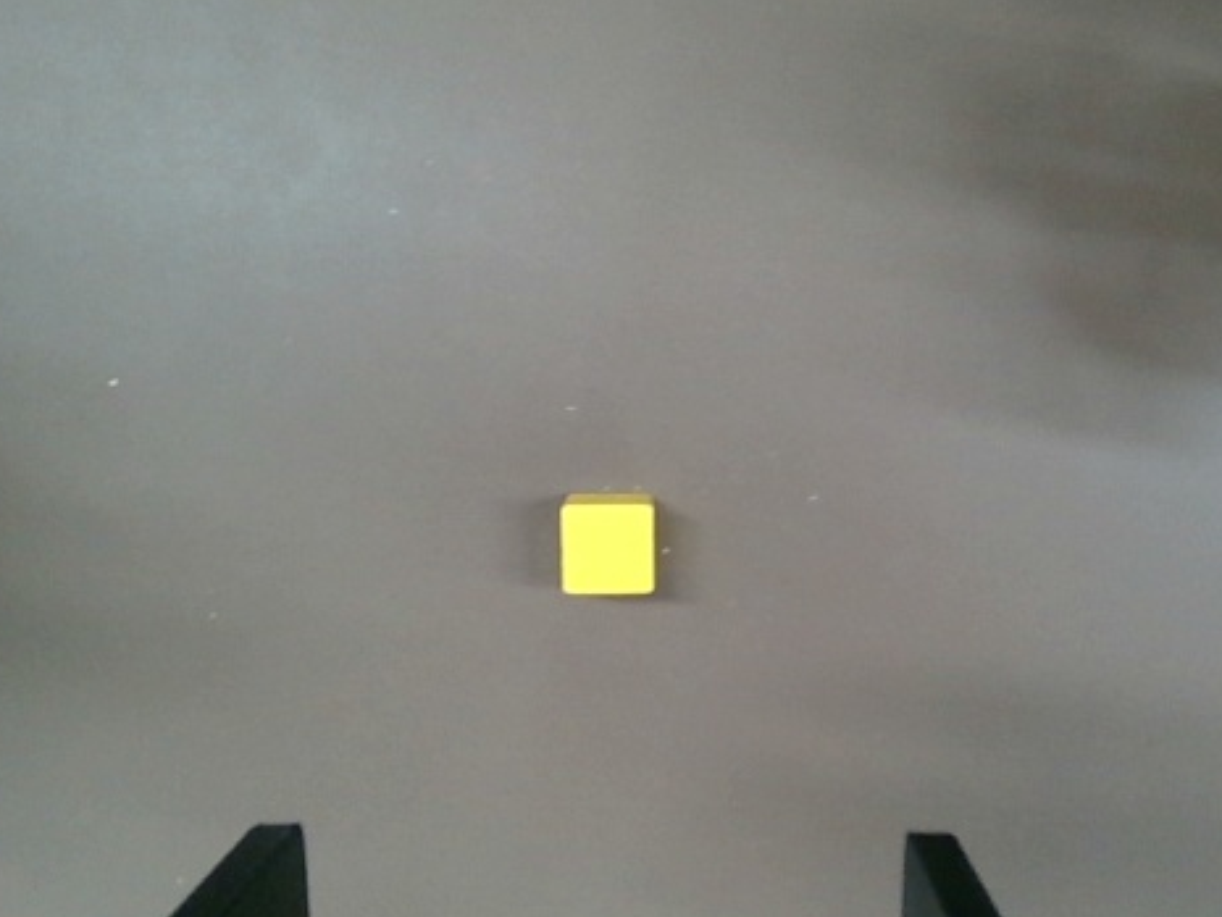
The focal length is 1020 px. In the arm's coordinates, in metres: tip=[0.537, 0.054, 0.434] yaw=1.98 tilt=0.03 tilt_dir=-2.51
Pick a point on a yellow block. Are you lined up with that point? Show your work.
Yellow block: pixel (608, 529)
Going straight down, the gripper lands at: (660, 533)
Gap right in the image ≈ -0.027 m
Gap up in the image ≈ 0.003 m
Image right, in the arm's axes = (cos(yaw), sin(yaw)) = (cos(1.98), sin(1.98)) = (-0.398, 0.917)
Image up, in the arm's axes = (-sin(yaw), cos(yaw)) = (-0.917, -0.398)
Move = gap right × image right + gap up × image up = -0.027 × (-0.398, 0.917) + 0.003 × (-0.917, -0.398) = (0.008, -0.026) m
Target = tip + move = (0.537, 0.054) + (0.008, -0.026) = (0.545, 0.028) m
Distance to move = √(0.008² + (-0.026)²) = 0.027 m
Lined up (within 0.02 m)? 0.027 ≥ 0.02, so no
